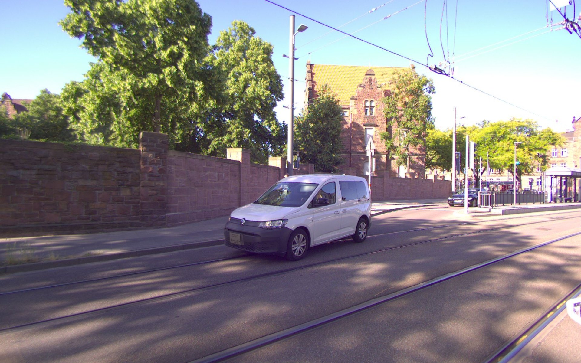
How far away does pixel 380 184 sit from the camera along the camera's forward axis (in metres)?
27.4

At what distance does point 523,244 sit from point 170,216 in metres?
9.88

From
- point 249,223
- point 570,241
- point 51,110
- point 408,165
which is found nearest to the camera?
point 249,223

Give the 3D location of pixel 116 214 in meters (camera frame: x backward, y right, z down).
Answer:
(-8.50, -5.01, 0.84)

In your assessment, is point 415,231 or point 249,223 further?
point 415,231

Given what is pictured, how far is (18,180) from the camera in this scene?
732 cm

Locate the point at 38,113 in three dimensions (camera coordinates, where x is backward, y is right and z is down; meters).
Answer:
(-58.45, -49.80, -13.15)

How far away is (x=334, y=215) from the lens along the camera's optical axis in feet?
23.6

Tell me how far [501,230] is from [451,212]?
5855 millimetres

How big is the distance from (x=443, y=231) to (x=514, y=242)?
2127 mm

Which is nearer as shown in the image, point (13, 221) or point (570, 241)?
point (13, 221)

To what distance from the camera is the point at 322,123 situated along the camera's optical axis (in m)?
26.1

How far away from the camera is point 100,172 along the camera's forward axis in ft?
27.0

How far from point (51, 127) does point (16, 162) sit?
221ft

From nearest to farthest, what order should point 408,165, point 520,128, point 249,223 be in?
point 249,223 → point 408,165 → point 520,128

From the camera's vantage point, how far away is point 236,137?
32.1 m

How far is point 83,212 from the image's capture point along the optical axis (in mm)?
8039

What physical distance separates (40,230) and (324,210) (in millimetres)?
7144

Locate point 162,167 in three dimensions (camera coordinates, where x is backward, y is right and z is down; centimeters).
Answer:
(-905, -394, -47)

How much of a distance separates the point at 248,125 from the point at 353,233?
25.8 metres

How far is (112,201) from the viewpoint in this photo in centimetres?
841

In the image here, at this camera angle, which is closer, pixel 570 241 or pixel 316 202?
pixel 316 202

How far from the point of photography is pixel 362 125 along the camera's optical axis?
43410 millimetres
